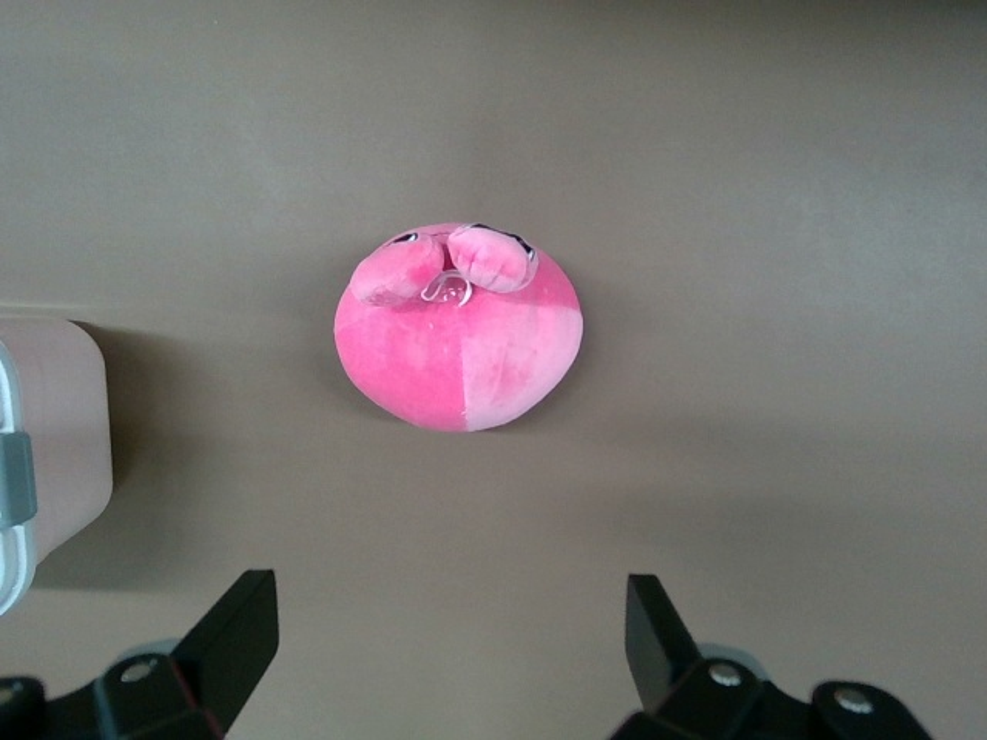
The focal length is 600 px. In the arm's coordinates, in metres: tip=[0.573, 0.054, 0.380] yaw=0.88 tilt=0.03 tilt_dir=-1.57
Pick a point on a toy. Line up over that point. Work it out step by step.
Toy: at (460, 319)
Going straight down, the gripper lands at: (487, 405)
Error right in the picture: about -0.017 m
Error up in the picture: about 0.063 m
Picture right, in the arm's axes = (cos(yaw), sin(yaw)) = (cos(0.88), sin(0.88)) = (0.637, 0.771)
Picture up, in the arm's axes = (-sin(yaw), cos(yaw)) = (-0.771, 0.637)
Move = error right * picture right + error up * picture up = -0.017 * (0.637, 0.771) + 0.063 * (-0.771, 0.637) = (-0.059, 0.027) m
Goal = tip + move = (0.573, 0.054) + (-0.059, 0.027) = (0.514, 0.081) m
Distance to move = sqrt((-0.059)^2 + 0.027^2) = 0.065 m
Lined up already (within 0.02 m)? 0.065 >= 0.02, so no
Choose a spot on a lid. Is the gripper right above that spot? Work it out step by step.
Lid: at (19, 501)
Going straight down, the gripper lands at: (487, 405)
Error right in the picture: about -0.319 m
Error up in the picture: about -0.057 m
Picture right, in the arm's axes = (cos(yaw), sin(yaw)) = (cos(0.88), sin(0.88)) = (0.637, 0.771)
Picture up, in the arm's axes = (-sin(yaw), cos(yaw)) = (-0.771, 0.637)
Move = error right * picture right + error up * picture up = -0.319 * (0.637, 0.771) + (-0.057) * (-0.771, 0.637) = (-0.159, -0.282) m
Goal = tip + move = (0.573, 0.054) + (-0.159, -0.282) = (0.414, -0.228) m
Distance to move = sqrt((-0.159)^2 + (-0.282)^2) = 0.324 m
Lined up (within 0.02 m)? 0.324 >= 0.02, so no
